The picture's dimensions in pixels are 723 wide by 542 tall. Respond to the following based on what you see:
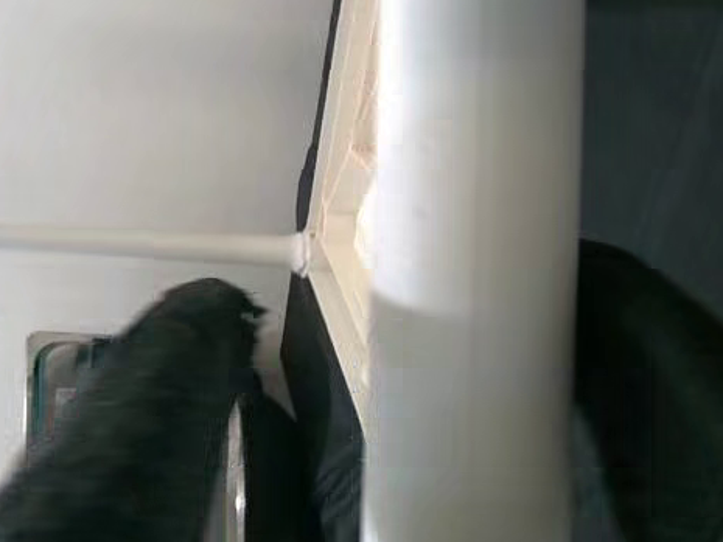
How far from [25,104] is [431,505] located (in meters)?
0.88

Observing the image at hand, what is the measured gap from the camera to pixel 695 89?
0.21 m

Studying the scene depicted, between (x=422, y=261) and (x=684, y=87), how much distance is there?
0.18m

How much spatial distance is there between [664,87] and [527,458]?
0.19 meters

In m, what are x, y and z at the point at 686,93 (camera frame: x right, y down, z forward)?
(0.110, -0.060, 0.213)

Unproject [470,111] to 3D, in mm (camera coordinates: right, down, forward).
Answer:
(13, -19, 75)

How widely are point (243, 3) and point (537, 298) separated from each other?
2.740 ft

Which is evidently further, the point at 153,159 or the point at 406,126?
the point at 153,159

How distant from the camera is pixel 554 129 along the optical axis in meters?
0.08

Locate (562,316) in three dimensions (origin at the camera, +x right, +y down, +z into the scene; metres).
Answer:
(0.025, 0.005, 0.079)

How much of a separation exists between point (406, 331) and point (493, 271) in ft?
0.04

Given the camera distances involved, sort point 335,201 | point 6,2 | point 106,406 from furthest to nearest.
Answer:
1. point 6,2
2. point 335,201
3. point 106,406

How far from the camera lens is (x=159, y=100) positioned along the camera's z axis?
32.72 inches

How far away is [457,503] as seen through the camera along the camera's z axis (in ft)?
0.25

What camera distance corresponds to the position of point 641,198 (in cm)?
23.2

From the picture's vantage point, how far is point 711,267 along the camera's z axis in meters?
0.20

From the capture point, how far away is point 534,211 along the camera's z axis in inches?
3.01

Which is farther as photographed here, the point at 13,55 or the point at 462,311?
the point at 13,55

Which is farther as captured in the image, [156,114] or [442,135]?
[156,114]

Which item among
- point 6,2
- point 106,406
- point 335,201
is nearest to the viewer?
point 106,406

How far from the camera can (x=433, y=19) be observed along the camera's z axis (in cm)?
7.7

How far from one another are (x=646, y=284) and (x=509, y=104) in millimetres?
28

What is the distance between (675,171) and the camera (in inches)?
8.52
